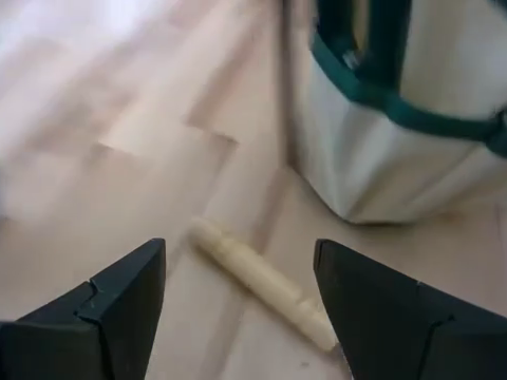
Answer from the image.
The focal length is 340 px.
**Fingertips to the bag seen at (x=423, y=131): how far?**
9.1 cm.

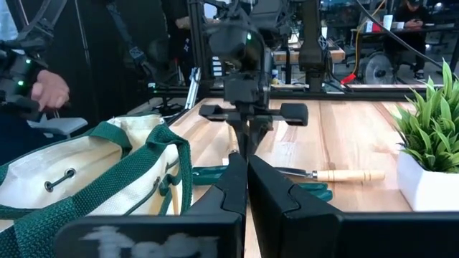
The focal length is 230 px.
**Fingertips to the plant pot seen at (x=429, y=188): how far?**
27.4 cm.

